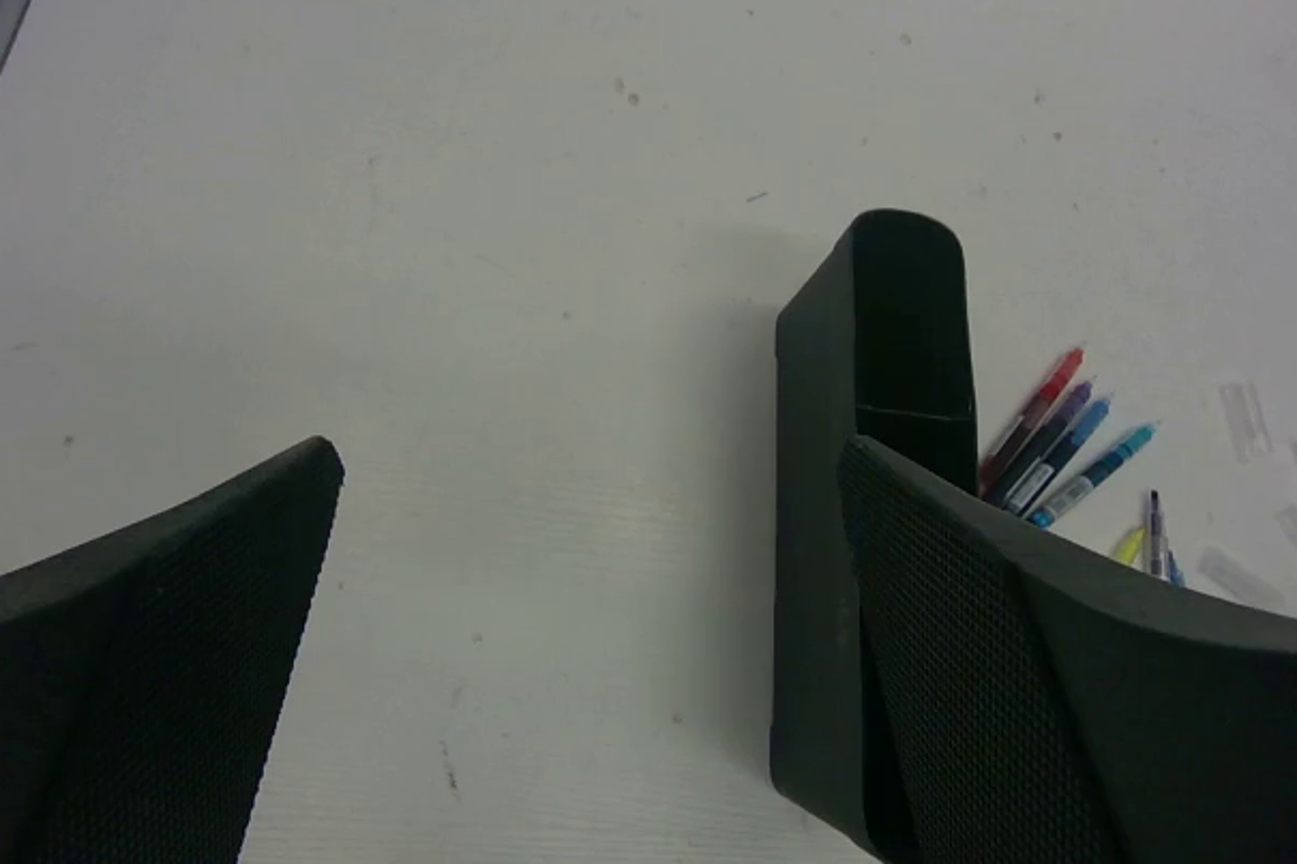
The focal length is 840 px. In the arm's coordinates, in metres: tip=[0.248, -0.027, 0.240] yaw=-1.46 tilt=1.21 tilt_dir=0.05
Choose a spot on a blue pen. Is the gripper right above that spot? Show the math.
Blue pen: pixel (1137, 440)
Going straight down, the gripper lands at: (510, 601)
Gap right in the picture ≈ 0.326 m
Gap up in the picture ≈ 0.082 m
Picture right, in the arm's axes = (cos(yaw), sin(yaw)) = (cos(-1.46), sin(-1.46)) = (0.111, -0.994)
Picture up, in the arm's axes = (-sin(yaw), cos(yaw)) = (0.994, 0.111)
Move = gap right * picture right + gap up * picture up = 0.326 * (0.111, -0.994) + 0.082 * (0.994, 0.111) = (0.118, -0.315) m
Target = tip + move = (0.248, -0.027) + (0.118, -0.315) = (0.366, -0.342) m
Length of the move = sqrt(0.118^2 + (-0.315)^2) = 0.336 m
Lined up (within 0.02 m)? 0.336 >= 0.02, so no
